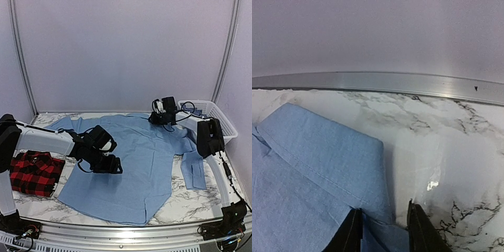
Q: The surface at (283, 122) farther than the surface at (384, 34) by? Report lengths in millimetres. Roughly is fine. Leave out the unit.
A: 21
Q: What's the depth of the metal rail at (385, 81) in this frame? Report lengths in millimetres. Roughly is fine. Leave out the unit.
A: 155
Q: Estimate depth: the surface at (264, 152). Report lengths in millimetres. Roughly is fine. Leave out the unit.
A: 141
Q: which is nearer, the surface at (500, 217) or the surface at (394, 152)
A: surface at (500, 217)
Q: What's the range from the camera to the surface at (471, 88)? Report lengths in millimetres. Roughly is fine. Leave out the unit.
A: 126
